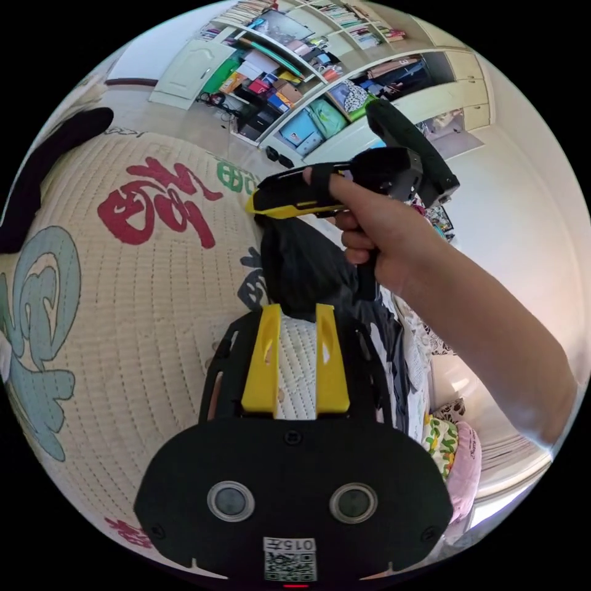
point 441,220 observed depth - 118 cm
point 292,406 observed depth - 13 cm
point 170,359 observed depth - 8 cm
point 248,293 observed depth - 15 cm
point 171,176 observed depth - 11 cm
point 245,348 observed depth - 8 cm
